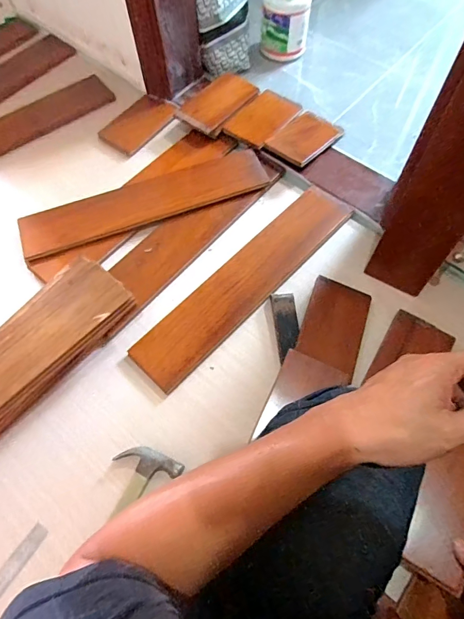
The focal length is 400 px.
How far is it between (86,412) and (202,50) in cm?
109.2

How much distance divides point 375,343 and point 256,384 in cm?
26.9

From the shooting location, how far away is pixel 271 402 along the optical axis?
78.7 cm

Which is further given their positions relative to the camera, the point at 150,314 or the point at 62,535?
the point at 150,314

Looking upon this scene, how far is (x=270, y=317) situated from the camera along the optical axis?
91.0 centimetres

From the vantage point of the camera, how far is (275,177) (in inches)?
41.91

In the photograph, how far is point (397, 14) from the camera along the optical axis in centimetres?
173.6

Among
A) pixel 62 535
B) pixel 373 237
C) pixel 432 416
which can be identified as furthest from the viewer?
pixel 373 237

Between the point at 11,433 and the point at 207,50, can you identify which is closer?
the point at 11,433

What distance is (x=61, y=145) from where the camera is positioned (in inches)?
46.68

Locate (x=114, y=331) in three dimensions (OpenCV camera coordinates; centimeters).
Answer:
(-25.9, 4.8, 88.6)

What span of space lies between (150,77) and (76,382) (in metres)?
0.897

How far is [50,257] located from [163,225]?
287 mm

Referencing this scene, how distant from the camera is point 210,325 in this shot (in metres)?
0.877

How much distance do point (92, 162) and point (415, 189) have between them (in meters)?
0.848

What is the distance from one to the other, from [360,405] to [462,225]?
1.868 ft

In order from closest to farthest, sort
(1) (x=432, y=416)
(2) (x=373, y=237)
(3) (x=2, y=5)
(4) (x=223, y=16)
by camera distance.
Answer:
(1) (x=432, y=416)
(2) (x=373, y=237)
(4) (x=223, y=16)
(3) (x=2, y=5)

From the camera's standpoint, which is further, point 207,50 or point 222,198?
point 207,50

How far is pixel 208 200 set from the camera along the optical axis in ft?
3.386

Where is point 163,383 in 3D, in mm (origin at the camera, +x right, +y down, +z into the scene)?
(-142, 151, 826)

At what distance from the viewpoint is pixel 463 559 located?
54.8 centimetres

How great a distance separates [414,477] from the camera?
1.179 feet

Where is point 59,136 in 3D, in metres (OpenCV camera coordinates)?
(-0.520, -0.519, 1.206)
